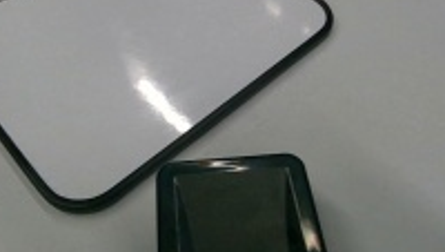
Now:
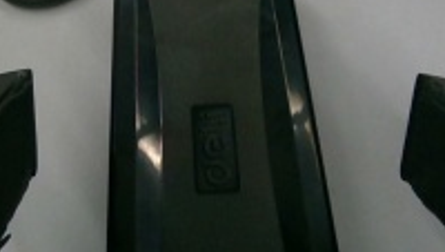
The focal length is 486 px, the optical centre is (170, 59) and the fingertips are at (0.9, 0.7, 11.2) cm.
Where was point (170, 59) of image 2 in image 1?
out of view
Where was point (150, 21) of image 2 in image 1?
[190, 240]
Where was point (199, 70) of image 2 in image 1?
out of view
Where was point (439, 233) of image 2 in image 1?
out of view
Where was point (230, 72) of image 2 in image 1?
out of view
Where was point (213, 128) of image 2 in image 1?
out of view
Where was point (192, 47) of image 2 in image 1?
out of view
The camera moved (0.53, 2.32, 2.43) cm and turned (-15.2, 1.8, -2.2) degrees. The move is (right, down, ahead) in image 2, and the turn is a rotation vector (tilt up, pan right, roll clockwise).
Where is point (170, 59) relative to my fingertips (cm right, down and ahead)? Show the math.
Match in image 1: out of view, so can't triangulate
Depth ≈ 12.1 cm
Right of the camera = (x − centre x) × depth ÷ focal length = (170 − 170) × 12.1 ÷ 486 = 0.0 cm
Down from the camera = (y − centre y) × depth ÷ focal length = (59 − 59) × 12.1 ÷ 486 = 0.0 cm
From the fingertips = (right, down, depth) − fingertips = (0.0, 0.0, 12.1) − (0.9, 0.7, 11.2) = (-0.9, -0.7, 0.9) cm
Between the fingers? maybe
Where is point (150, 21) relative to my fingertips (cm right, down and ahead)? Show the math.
Match in image 1: (190, 240)
Lens distortion: small
Without the rotation = (190, 240) rotated by (15.2, -1.8, 2.2) degrees = (170, 104)
Disparity in y = 104 − 21 = 83 px
Pixels from centre = 104 − 59 = 45 px
Depth = (focal length × move down − pixels from centre × move ahead) ÷ disparity = (486 × 2.32 − 45 × 2.43) ÷ 83 = (1127.52 − 109.35) ÷ 83 = 1018.17 ÷ 83 = 12.3 cm
Right of the camera = (x − centre x) × depth ÷ focal length = (150 − 170) × 12.3 ÷ 486 = -0.5 cm
Down from the camera = (y − centre y) × depth ÷ focal length = (21 − 59) × 12.3 ÷ 486 = -1.0 cm
From the fingertips = (right, down, depth) − fingertips = (-0.5, -1.0, 12.3) − (0.9, 0.7, 11.2) = (-1.4, -1.7, 1.1) cm
Between the fingers? no
